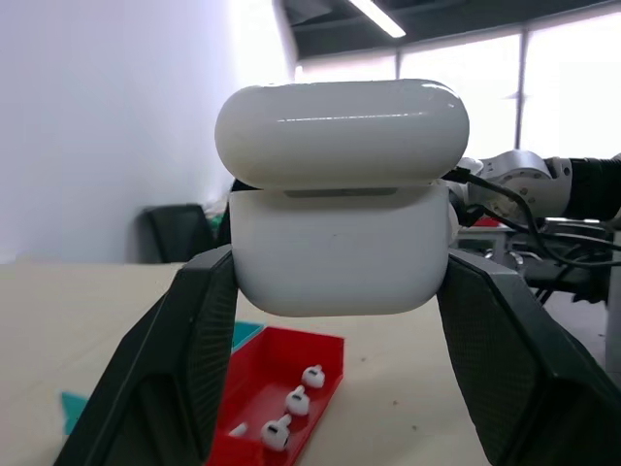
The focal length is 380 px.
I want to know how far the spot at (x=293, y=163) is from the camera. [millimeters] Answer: 75 millimetres
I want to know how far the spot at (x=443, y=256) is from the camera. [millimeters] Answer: 89 millimetres
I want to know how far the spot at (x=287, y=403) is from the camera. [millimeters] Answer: 302 millimetres
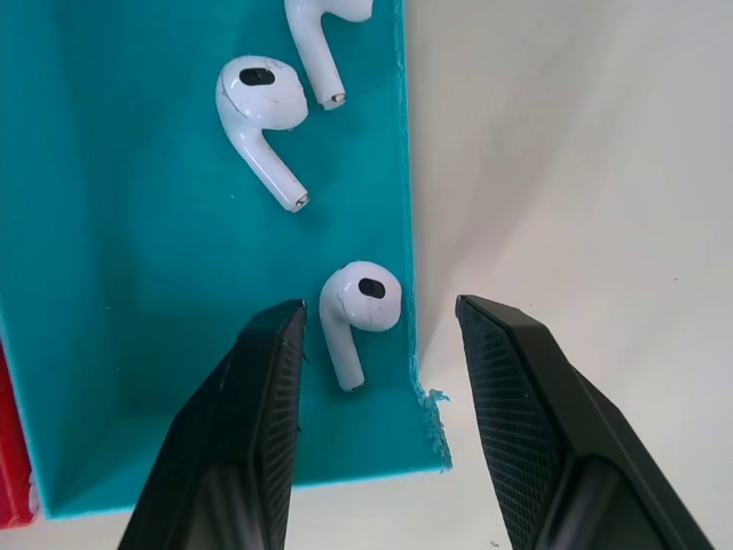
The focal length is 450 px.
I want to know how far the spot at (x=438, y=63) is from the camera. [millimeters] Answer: 110 millimetres
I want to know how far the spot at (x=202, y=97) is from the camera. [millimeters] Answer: 102 millimetres
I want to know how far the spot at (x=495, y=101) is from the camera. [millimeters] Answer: 116 millimetres
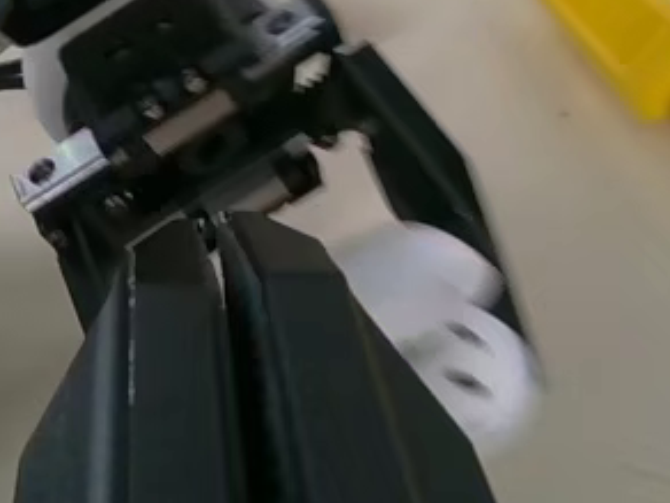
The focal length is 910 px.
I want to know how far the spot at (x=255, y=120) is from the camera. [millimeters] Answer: 176 millimetres
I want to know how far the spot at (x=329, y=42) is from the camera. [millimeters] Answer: 173 millimetres
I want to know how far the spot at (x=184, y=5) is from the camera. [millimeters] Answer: 167 millimetres
